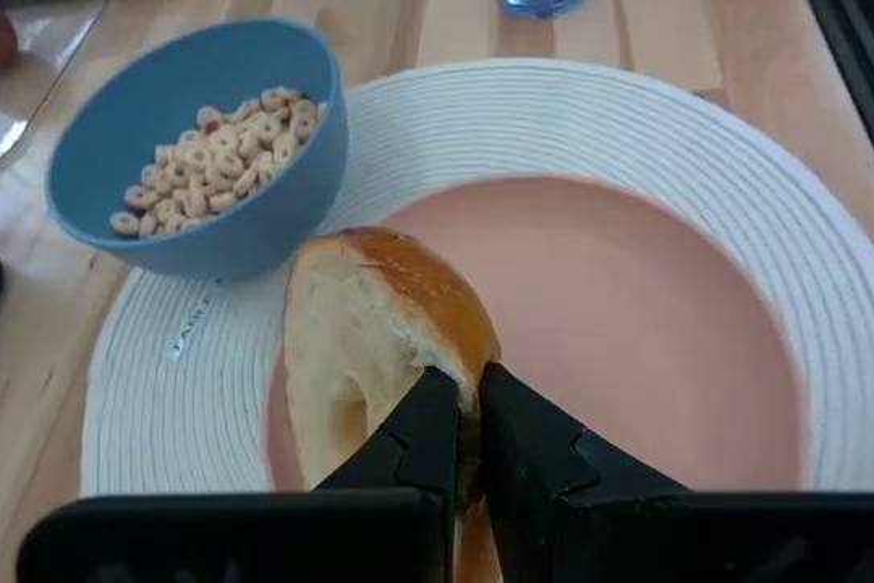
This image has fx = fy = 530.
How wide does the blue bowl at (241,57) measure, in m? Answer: Approx. 0.149 metres.
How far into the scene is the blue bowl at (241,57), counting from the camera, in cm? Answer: Approx. 30.0 centimetres.
